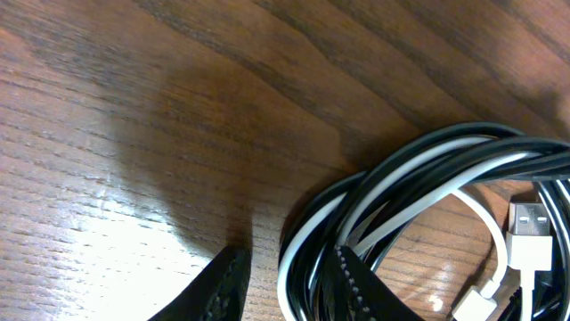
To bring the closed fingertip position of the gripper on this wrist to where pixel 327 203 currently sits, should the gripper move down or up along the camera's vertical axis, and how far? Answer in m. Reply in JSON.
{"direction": "up", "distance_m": 0.020}

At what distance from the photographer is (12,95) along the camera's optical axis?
0.07m

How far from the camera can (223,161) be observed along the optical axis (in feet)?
0.27

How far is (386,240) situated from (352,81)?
53 mm

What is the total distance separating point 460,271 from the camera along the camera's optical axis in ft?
0.40

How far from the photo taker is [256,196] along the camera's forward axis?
0.09 metres

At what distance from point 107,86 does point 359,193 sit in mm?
74

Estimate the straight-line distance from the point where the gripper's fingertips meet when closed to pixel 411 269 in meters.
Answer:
0.06

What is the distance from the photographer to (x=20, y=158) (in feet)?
0.24

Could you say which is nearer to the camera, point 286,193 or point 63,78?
point 63,78

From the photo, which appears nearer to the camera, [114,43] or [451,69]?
[114,43]

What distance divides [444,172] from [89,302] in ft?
0.39

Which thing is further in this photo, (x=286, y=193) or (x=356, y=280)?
(x=286, y=193)

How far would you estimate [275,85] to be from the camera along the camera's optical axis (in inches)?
3.10

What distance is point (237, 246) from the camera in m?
0.10

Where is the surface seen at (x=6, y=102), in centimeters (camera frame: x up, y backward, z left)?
(1.4, -6.8, 6.6)

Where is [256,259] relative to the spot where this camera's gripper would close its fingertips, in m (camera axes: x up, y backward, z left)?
(0.000, -0.003, 0.009)

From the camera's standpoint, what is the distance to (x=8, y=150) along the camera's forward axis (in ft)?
0.23

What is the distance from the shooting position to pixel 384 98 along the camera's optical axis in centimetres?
8.7

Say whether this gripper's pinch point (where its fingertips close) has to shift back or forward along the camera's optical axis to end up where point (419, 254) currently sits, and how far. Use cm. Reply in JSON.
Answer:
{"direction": "forward", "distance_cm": 1.8}

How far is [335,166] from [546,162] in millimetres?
63

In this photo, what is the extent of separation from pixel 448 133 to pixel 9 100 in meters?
0.12

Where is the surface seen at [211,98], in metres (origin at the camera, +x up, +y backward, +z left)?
(0.017, -0.077, 0.020)

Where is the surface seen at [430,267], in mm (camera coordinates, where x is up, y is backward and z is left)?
(-43, -118, -59)
